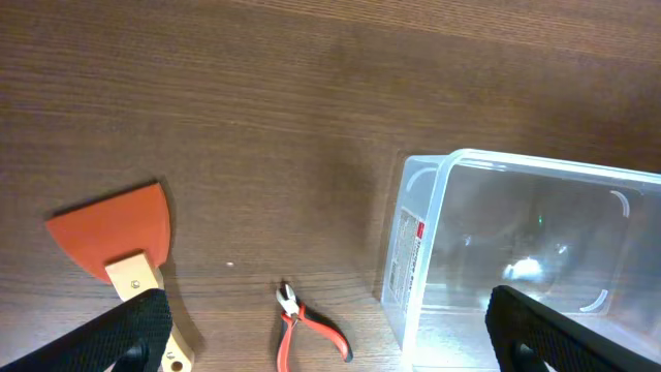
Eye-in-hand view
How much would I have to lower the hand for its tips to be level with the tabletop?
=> 22.8 centimeters
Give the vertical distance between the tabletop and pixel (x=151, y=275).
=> 1.6 centimeters
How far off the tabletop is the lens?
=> 31.6 centimeters
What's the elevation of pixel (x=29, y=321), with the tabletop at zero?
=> 0.0 centimeters
